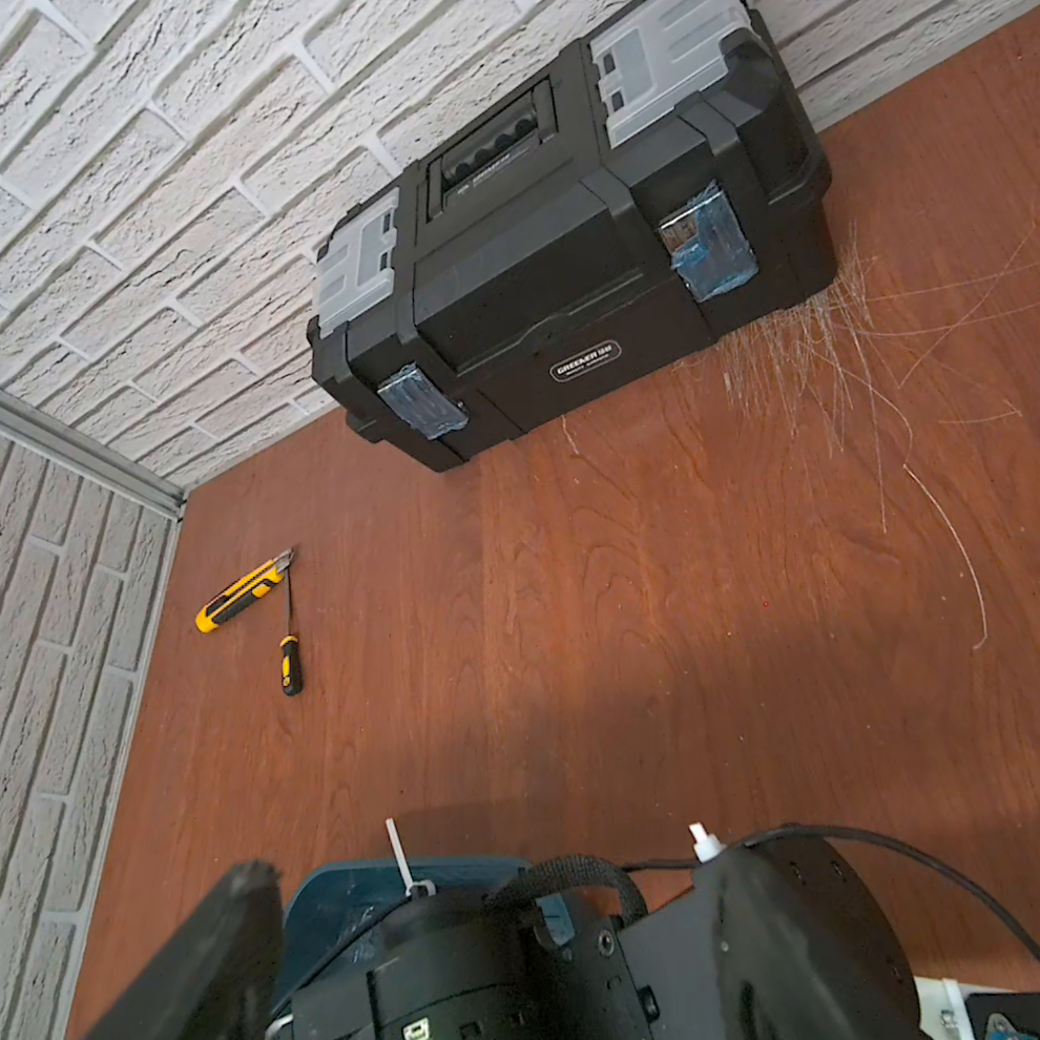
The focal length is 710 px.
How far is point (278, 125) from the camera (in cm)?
62.7
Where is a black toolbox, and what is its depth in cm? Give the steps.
Pixel: (607, 226)
Endpoints: (309, 341), (801, 105)
Span in pixels = √((801 - 309)² + (341 - 105)²) = 546 px
True span ≈ 39.0 cm
Depth = focal length × true span / span in pixels = 710 × 39.0 / 546 = 50.7 cm
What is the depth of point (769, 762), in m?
0.428
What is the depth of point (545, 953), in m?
0.232
